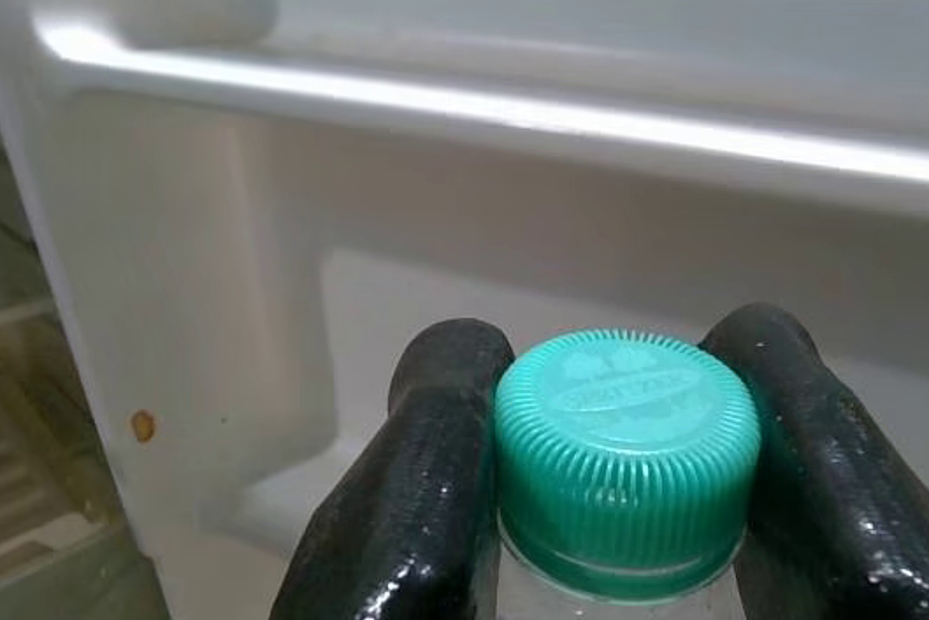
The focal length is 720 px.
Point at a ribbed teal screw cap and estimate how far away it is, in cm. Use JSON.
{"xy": [626, 431], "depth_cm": 7.2}
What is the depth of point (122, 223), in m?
0.26
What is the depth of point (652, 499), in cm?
6.8
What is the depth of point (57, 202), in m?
0.24
